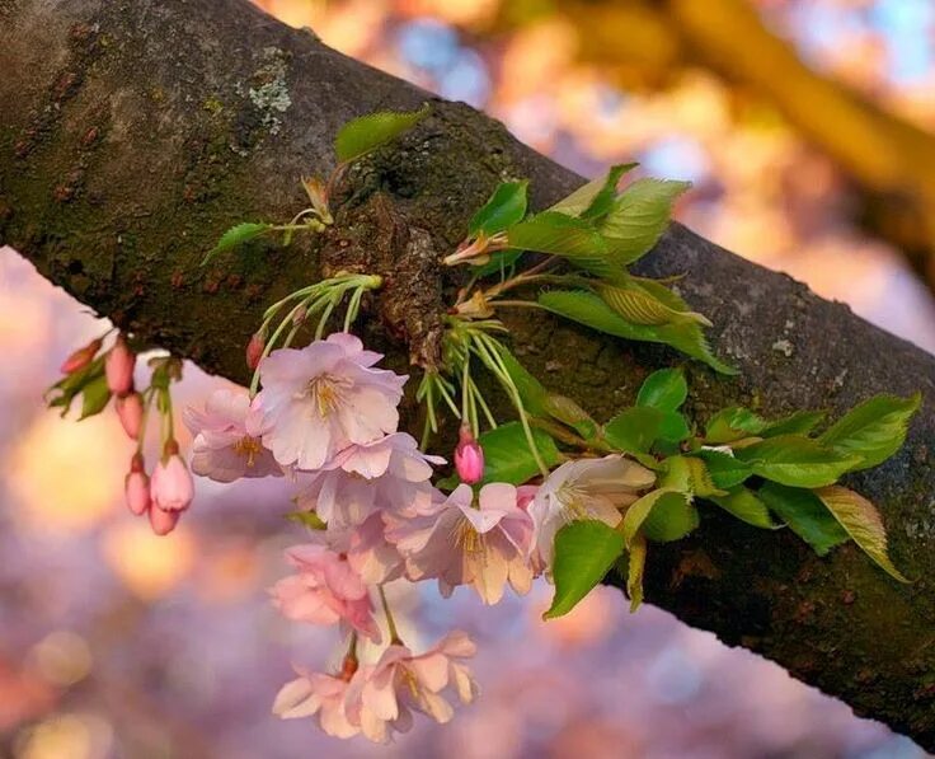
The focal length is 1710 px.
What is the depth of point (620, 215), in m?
0.448
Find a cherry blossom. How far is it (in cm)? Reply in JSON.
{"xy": [324, 401], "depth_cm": 40.6}
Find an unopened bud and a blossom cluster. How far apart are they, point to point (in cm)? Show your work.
Unopened bud: pixel (469, 457), depth ≈ 42.2 cm
Blossom cluster: pixel (388, 523), depth ≈ 42.8 cm
Offset in the image plane ≈ 2.6 cm
Depth offset = 42.8 - 42.2 = 0.6 cm
Straight-line distance = √(offset in the image plane² + depth offset²) = √(2.6² + 0.6²) = 2.7 cm
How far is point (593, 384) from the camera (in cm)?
45.5
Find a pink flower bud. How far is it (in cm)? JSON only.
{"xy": [172, 481], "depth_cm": 52.3}
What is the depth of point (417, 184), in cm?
45.5
